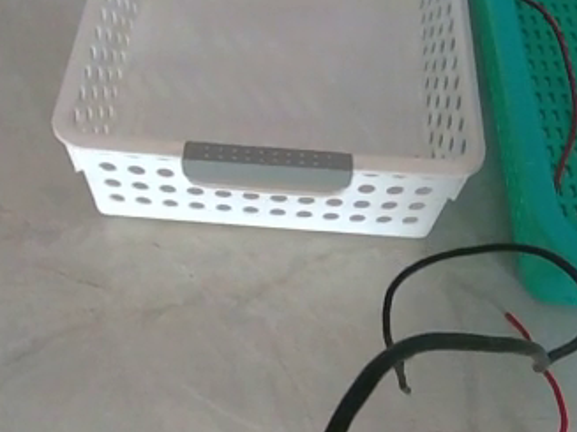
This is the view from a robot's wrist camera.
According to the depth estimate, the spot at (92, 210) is 15.8in from the camera.
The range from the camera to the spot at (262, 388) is 13.8in.
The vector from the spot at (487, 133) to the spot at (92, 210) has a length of 9.8in.
